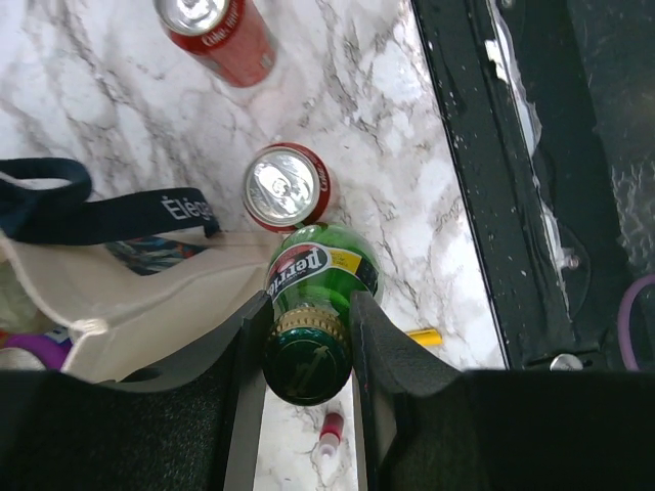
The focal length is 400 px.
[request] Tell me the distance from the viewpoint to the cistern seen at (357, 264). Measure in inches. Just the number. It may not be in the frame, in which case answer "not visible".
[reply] not visible
